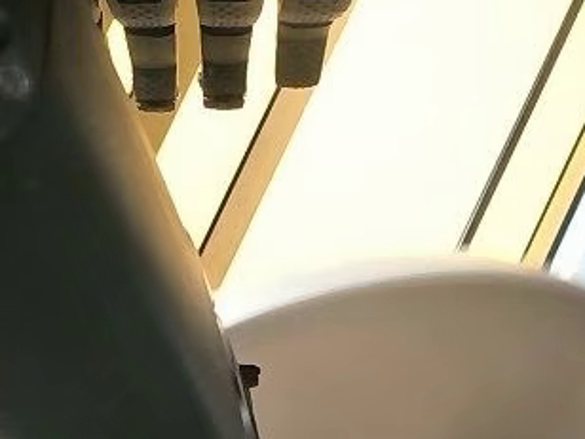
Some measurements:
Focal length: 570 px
Could you check if point <515, 413> is closer to the camera than 0.09 meters?
Options: No | Yes
Answer: No
Distance from camera to point <430, 392> minus distance to point <111, 310>: what is it?
Options: 0.08 meters | 0.13 meters
Answer: 0.13 meters
Tell me which of point <63, 373> and point <521, 396> sits nearer to the lens.
Options: point <63, 373> | point <521, 396>
Answer: point <63, 373>
What is the distance between the camera and point <325, 388>?
Options: 0.09 meters | 0.18 meters
Answer: 0.18 meters
Please report the distance between the lens and point <278, 403>.
Options: 0.06 meters | 0.04 meters | 0.17 meters | 0.10 meters
Answer: 0.17 meters
